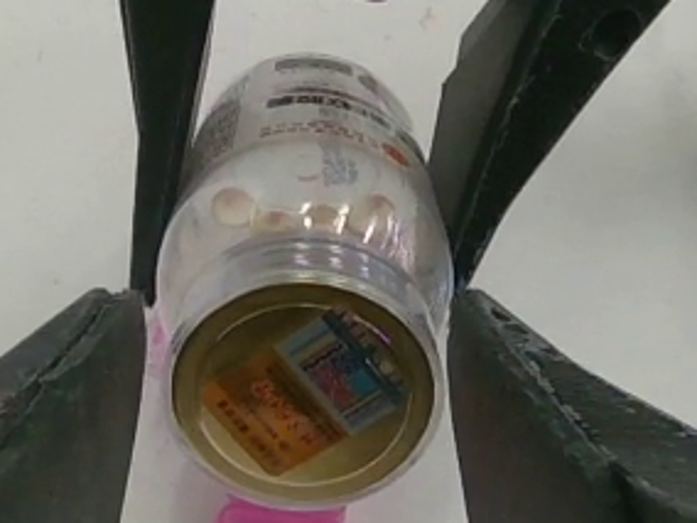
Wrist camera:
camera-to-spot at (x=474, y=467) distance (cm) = 13.1
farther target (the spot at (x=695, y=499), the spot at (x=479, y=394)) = spot at (x=479, y=394)
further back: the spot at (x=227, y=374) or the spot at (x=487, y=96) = spot at (x=487, y=96)
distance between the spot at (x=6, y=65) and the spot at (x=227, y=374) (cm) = 37.8
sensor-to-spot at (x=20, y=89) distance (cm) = 45.0
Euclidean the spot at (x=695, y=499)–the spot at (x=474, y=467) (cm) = 5.8
